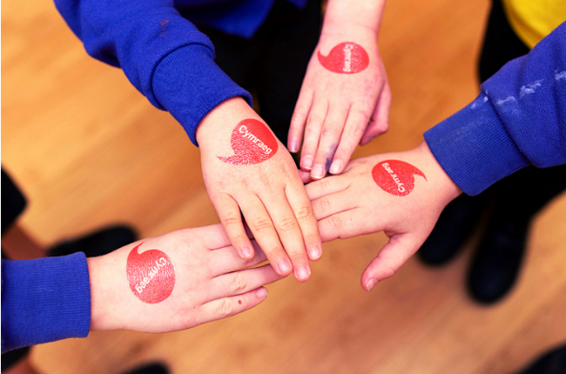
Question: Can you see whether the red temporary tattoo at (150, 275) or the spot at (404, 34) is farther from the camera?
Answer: The more distant is the spot at (404, 34).

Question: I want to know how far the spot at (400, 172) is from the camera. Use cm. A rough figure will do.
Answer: Estimated at 51 centimetres.

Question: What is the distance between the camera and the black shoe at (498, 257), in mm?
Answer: The depth is 710 millimetres.

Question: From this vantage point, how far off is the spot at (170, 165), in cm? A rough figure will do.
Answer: Approximately 81 centimetres.

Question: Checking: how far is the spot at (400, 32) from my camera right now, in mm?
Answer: The camera is 893 millimetres from the spot at (400, 32).

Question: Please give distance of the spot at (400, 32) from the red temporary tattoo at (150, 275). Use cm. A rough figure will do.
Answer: About 62 centimetres.

